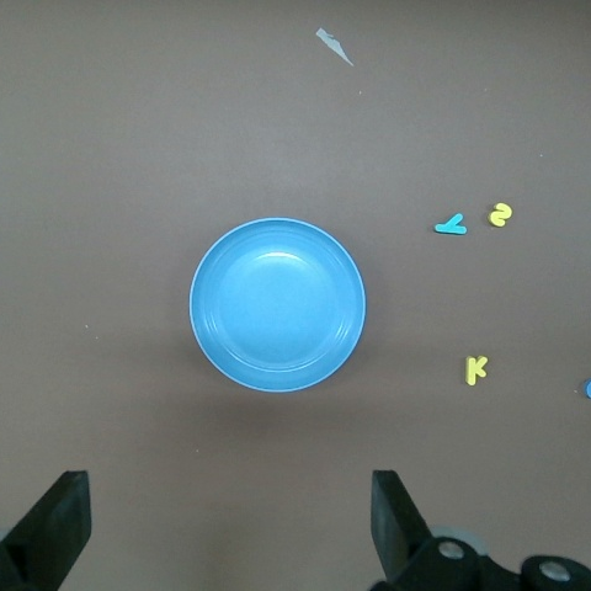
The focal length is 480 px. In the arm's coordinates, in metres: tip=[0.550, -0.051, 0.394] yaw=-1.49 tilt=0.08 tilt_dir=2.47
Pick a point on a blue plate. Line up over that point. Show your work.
Blue plate: pixel (276, 289)
Spot straight below the gripper: (273, 303)
Offset right in the picture ≈ 0.003 m
Offset up in the picture ≈ 0.016 m
Picture right, in the arm's axes = (cos(yaw), sin(yaw)) = (cos(-1.49), sin(-1.49)) = (0.081, -0.997)
Picture up, in the arm's axes = (-sin(yaw), cos(yaw)) = (0.997, 0.081)
Move = offset right × picture right + offset up × picture up = 0.003 × (0.081, -0.997) + 0.016 × (0.997, 0.081) = (0.016, -0.002) m
Target = tip + move = (0.550, -0.051) + (0.016, -0.002) = (0.566, -0.053) m
Distance to move = √(0.016² + (-0.002)²) = 0.016 m
Lined up already (within 0.02 m)? 0.016 < 0.02, so yes
